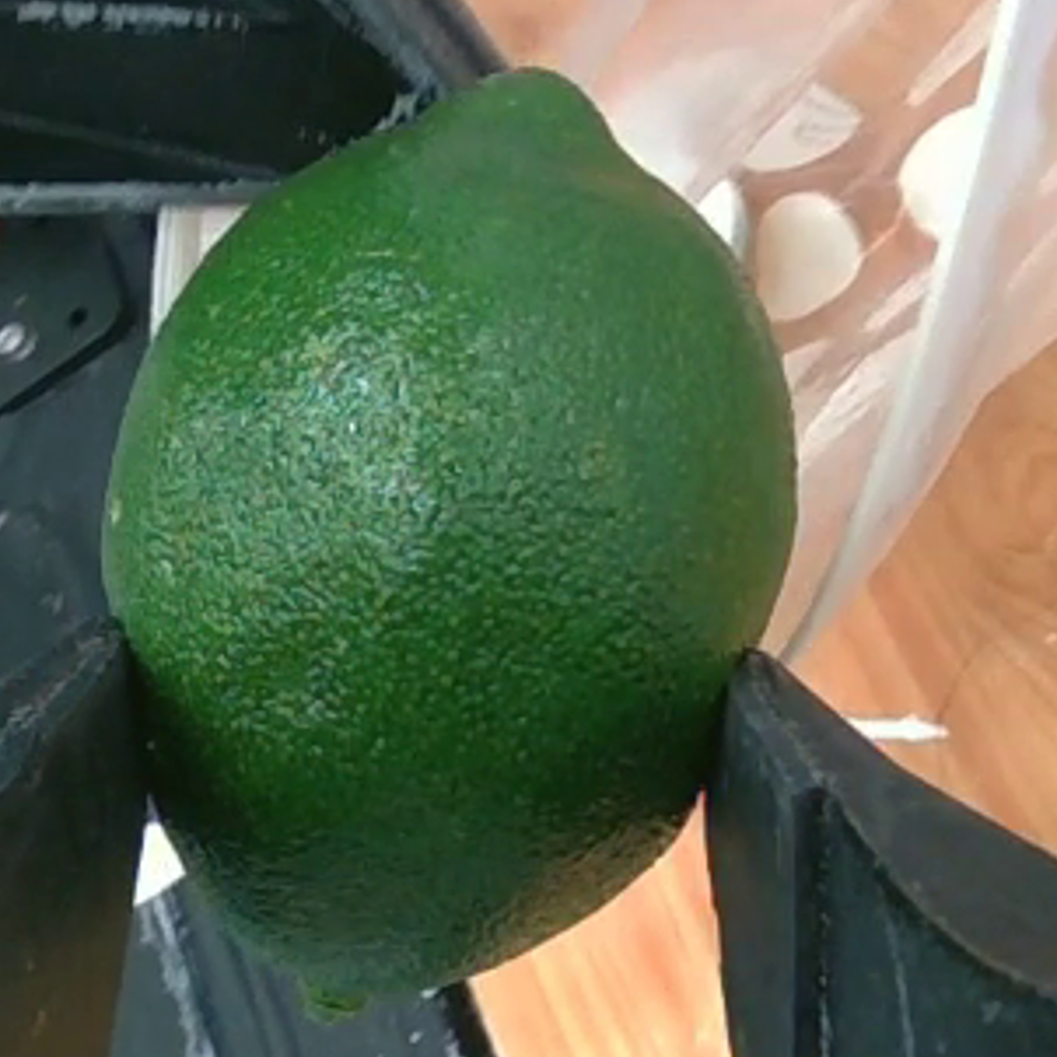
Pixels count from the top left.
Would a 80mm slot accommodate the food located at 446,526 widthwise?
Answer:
yes
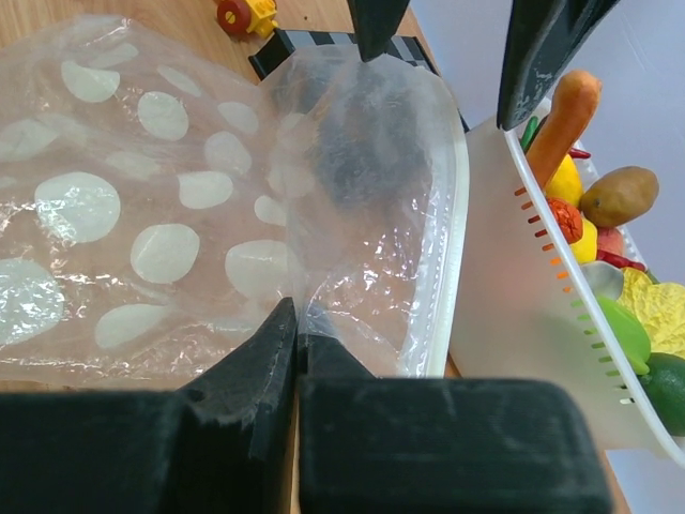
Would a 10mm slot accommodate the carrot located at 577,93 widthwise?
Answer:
no
